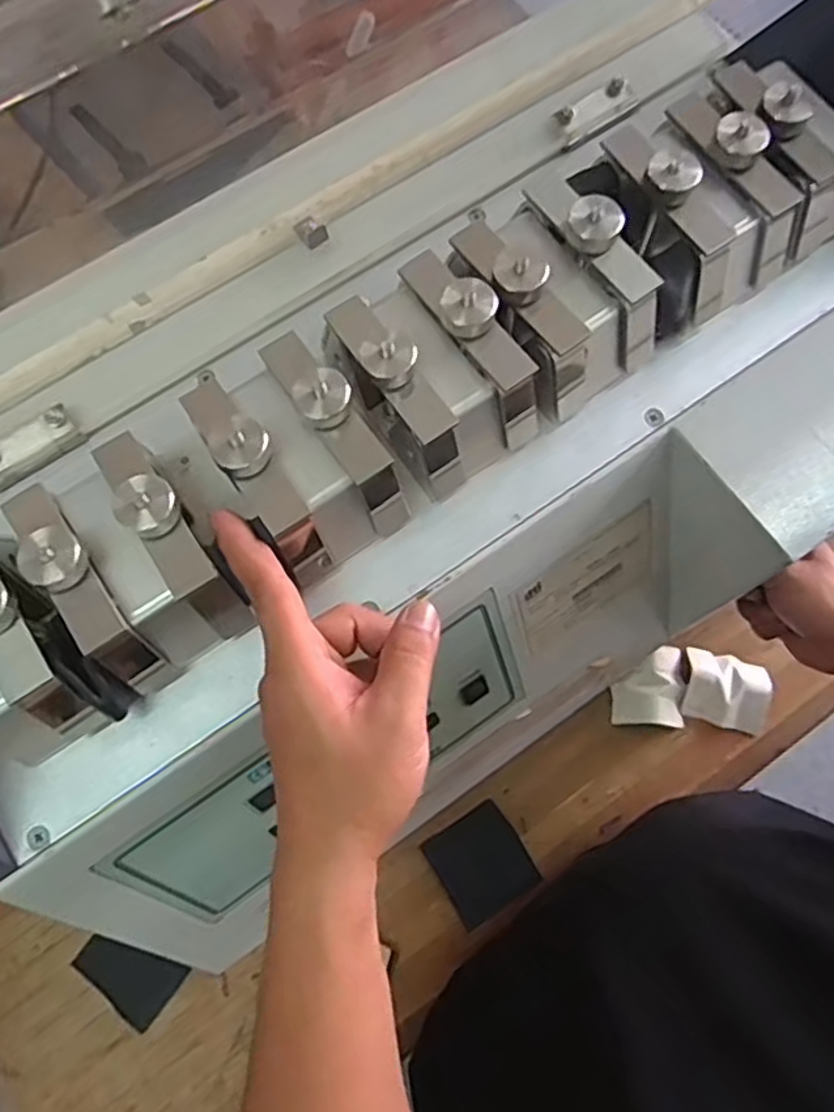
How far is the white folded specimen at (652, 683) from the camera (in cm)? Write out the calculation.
Edges: (662, 646), (662, 728)
Physical size ≈ 6.4 cm
Size in the image = 728 - 646 = 82 px
Focal length ≈ 760 px
Distance = focal length · physical size / size in the image = 760 · 6.4 / 82 = 59.3 cm
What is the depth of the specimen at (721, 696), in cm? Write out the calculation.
Edges: (687, 684), (771, 703)
Physical size ≈ 6.7 cm
Size in the image = √((771 - 687)² + (703 - 684)²) = 86 px
Distance = focal length · physical size / size in the image = 760 · 6.7 / 86 = 59.2 cm
